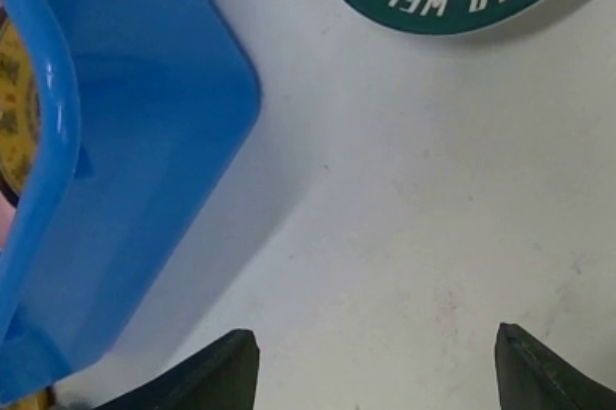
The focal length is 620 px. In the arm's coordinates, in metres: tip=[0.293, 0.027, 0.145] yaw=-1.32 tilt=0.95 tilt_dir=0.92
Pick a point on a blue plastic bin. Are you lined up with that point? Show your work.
Blue plastic bin: pixel (145, 77)
Where the gripper would land if lowered straight down: (592, 262)
Offset right in the picture ≈ -0.169 m
Offset up in the picture ≈ 0.075 m
Picture right, in the arm's axes = (cos(yaw), sin(yaw)) = (cos(-1.32), sin(-1.32)) = (0.248, -0.969)
Picture up, in the arm's axes = (-sin(yaw), cos(yaw)) = (0.969, 0.248)
Move = offset right × picture right + offset up × picture up = -0.169 × (0.248, -0.969) + 0.075 × (0.969, 0.248) = (0.031, 0.182) m
Target = tip + move = (0.293, 0.027) + (0.031, 0.182) = (0.324, 0.209) m
Length of the move = √(0.031² + 0.182²) = 0.185 m
Lined up (within 0.02 m)? 0.185 ≥ 0.02, so no
